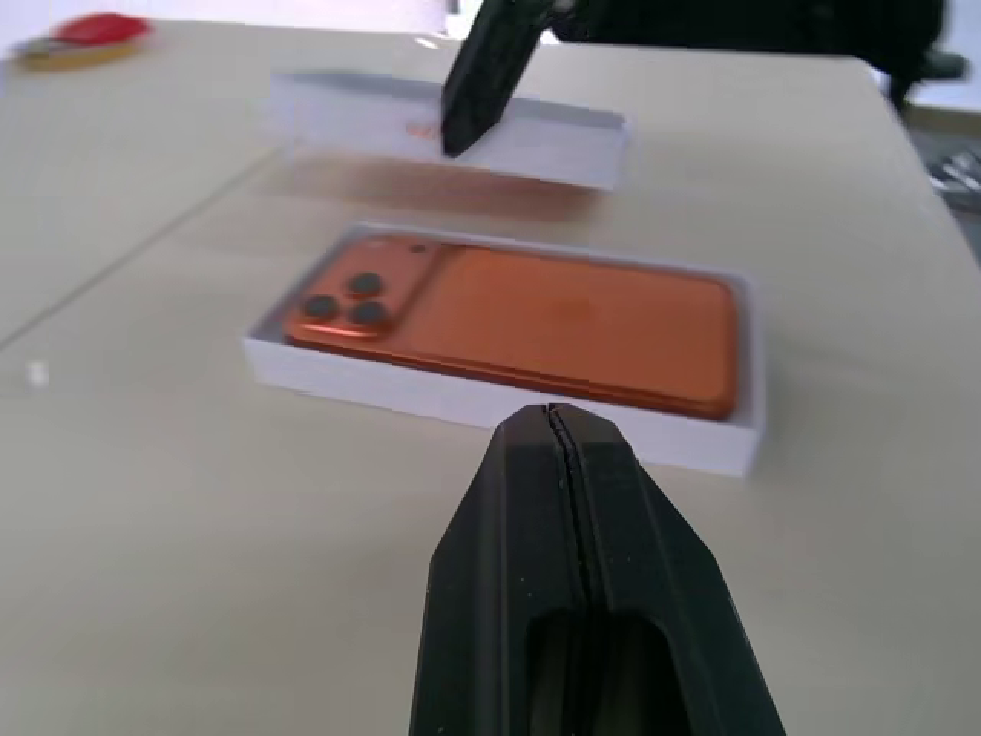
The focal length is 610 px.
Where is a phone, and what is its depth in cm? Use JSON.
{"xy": [570, 325], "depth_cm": 21.0}
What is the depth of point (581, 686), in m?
0.060
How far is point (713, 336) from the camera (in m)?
0.203
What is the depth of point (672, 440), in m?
0.186
